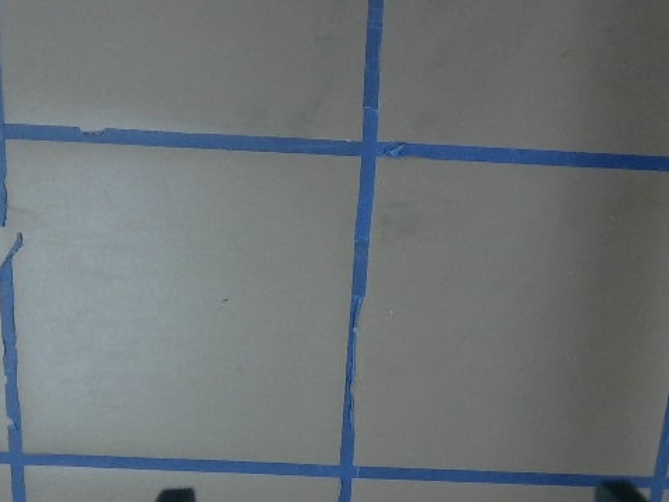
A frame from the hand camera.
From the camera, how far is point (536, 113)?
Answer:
roughly 43 cm
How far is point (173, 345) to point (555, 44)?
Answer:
roughly 33 cm
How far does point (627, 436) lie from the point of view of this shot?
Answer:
roughly 48 cm
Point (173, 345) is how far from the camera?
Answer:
roughly 47 cm
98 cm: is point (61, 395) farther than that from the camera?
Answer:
no
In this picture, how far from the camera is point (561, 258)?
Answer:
roughly 45 cm
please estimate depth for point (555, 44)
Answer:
roughly 42 cm
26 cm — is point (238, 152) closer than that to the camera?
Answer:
no
